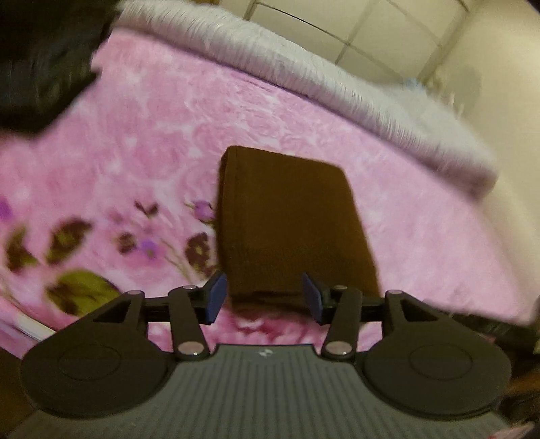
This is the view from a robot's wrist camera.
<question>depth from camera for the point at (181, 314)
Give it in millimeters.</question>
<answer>approximately 77 millimeters</answer>
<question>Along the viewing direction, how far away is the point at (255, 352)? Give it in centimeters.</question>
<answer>approximately 6.0 centimeters</answer>
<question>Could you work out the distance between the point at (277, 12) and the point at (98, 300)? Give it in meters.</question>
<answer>approximately 2.227 meters</answer>
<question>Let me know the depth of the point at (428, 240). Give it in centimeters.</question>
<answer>approximately 54.9 centimeters</answer>
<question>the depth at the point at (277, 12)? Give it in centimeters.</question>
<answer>approximately 156.5 centimeters</answer>
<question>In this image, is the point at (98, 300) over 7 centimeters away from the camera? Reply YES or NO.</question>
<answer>YES</answer>
